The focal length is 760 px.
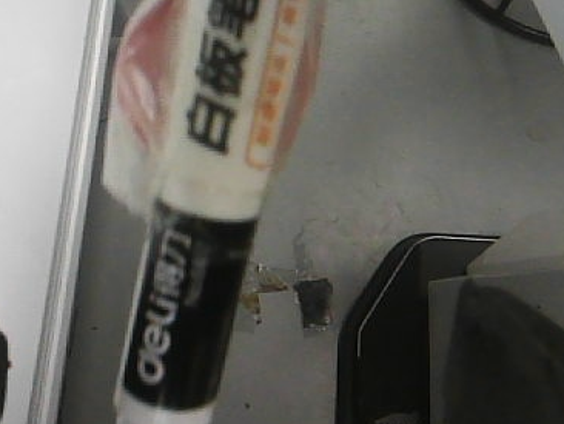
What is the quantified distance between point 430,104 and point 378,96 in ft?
0.249

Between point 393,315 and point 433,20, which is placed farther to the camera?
point 433,20

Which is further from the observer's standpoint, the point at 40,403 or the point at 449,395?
the point at 40,403

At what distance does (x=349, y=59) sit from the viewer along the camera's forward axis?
1.130m

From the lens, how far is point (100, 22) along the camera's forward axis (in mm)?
406

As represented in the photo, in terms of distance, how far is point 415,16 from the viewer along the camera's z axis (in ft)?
3.794

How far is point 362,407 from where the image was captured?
89.1cm

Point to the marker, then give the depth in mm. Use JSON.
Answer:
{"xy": [214, 165], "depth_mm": 105}

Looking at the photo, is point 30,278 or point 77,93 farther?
point 77,93

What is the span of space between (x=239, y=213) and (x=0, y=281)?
0.851 feet

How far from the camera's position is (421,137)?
3.608ft

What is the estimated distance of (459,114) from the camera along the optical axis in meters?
1.113

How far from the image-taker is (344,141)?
109.1cm

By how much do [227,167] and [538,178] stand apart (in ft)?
3.451

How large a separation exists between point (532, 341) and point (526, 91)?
3.613 feet

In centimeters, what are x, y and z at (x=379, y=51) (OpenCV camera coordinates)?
(14.6, -24.0, 113.6)

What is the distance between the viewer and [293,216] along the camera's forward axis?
3.468 feet

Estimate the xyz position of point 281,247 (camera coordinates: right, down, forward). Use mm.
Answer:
(-1, 48, 1044)
